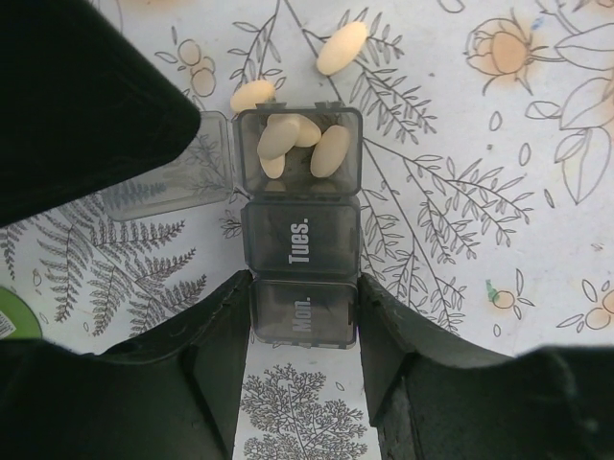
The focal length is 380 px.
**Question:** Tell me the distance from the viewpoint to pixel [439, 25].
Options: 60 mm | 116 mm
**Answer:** 116 mm

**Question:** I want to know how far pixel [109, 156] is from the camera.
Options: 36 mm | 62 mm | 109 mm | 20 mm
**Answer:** 62 mm

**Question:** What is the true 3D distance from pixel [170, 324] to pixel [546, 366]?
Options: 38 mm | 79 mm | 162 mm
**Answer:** 79 mm

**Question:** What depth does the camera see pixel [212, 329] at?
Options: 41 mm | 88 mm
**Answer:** 88 mm

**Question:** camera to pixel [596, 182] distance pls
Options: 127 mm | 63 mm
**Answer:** 127 mm

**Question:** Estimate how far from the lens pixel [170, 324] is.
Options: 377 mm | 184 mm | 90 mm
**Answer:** 90 mm

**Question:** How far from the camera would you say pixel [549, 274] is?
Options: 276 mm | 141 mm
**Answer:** 141 mm

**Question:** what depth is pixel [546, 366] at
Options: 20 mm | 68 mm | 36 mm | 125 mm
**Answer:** 36 mm

